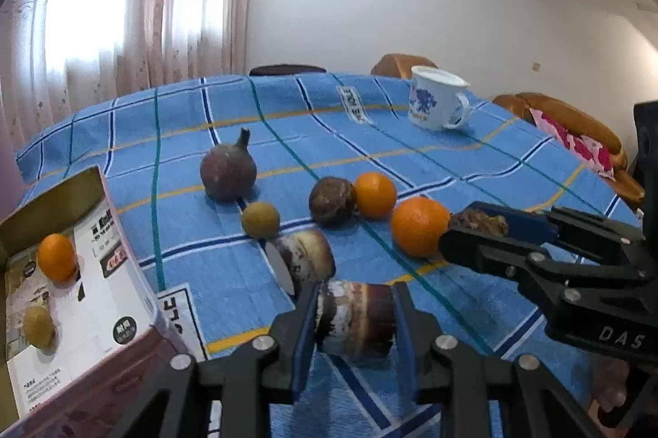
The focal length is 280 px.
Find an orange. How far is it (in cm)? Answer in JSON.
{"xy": [419, 220], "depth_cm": 17.8}
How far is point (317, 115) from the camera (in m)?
0.404
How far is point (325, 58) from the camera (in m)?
2.179
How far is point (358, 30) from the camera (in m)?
2.027
